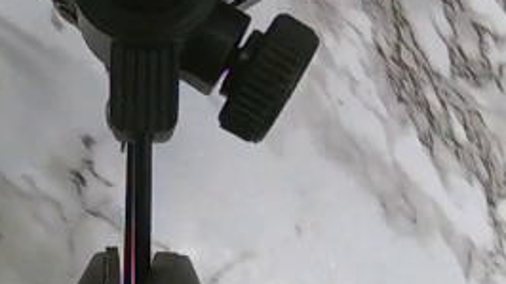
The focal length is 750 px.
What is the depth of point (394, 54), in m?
0.226
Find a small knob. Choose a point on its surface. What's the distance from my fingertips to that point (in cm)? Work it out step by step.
Where the fingertips would meet: at (146, 275), depth ≈ 14.9 cm
Small knob: at (272, 61), depth ≈ 13.5 cm
Forward = object depth - fingertip depth = 13.5 - 14.9 = -1.4 cm
Right of the fingertips ≈ 2.4 cm
Down from the fingertips ≈ -4.0 cm
Straight-line distance = √(forward² + right² + down²) = √((-1.4)² + 2.4² + (-4.0)²) = 4.9 cm
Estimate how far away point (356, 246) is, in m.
0.224
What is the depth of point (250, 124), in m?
0.140
